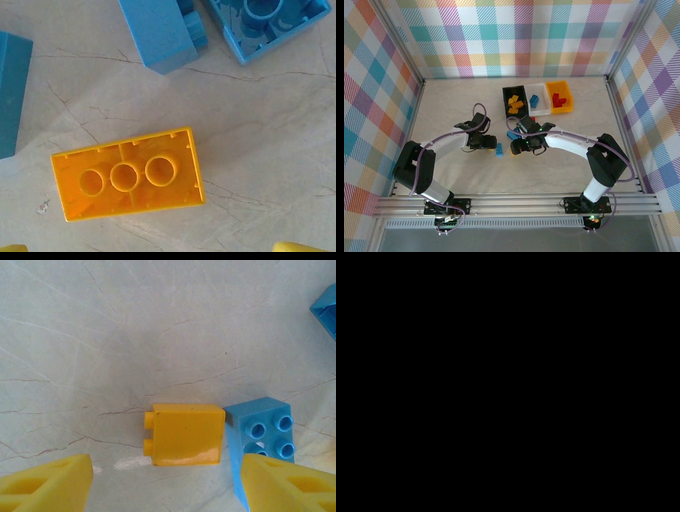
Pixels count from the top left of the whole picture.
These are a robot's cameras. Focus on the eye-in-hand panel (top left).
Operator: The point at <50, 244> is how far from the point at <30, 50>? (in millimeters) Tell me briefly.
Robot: approx 105 millimeters
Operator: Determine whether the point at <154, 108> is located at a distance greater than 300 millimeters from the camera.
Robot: no
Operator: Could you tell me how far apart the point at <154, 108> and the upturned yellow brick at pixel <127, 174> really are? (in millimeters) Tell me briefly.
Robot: Best guess: 35 millimeters.
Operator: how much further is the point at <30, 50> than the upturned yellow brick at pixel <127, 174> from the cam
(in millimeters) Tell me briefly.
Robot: 22 millimeters.
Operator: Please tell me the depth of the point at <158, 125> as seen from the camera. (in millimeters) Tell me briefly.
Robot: Somewhere near 141 millimeters.
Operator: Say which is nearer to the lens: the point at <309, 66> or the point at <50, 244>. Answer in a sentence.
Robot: It looks like the point at <309, 66> is nearer.
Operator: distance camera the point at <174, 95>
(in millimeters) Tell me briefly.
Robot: Around 139 millimeters.
